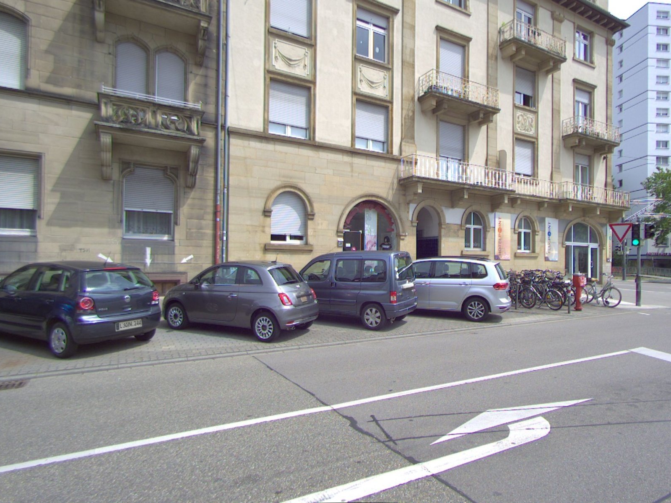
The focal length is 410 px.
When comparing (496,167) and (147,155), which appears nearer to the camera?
(147,155)

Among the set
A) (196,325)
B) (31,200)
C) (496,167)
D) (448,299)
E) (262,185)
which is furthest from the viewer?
(496,167)

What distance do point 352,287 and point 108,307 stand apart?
16.1 feet

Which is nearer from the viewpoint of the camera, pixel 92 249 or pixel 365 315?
pixel 365 315

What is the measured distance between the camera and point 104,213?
487 inches

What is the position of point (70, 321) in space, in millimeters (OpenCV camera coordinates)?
(-4105, 1045, 6686)

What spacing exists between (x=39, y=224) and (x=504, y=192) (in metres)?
17.6

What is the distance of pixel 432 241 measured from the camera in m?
18.7

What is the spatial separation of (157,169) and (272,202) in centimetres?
378

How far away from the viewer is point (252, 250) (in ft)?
46.9

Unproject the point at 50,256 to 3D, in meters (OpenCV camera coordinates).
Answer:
(-7.76, 0.14, 11.78)

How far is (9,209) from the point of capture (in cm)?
1201

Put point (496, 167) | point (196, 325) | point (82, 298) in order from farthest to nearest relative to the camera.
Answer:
point (496, 167)
point (196, 325)
point (82, 298)

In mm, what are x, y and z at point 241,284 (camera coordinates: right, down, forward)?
(-1856, 637, 8326)

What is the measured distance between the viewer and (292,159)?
49.3ft

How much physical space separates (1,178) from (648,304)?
67.6ft

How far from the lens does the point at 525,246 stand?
21435mm

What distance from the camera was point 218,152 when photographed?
13.9 meters

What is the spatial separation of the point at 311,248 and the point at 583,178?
717 inches

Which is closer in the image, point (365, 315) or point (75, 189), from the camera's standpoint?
point (365, 315)

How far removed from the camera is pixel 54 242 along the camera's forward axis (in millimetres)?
11846

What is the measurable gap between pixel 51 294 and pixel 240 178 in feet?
26.0

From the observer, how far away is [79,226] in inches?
476
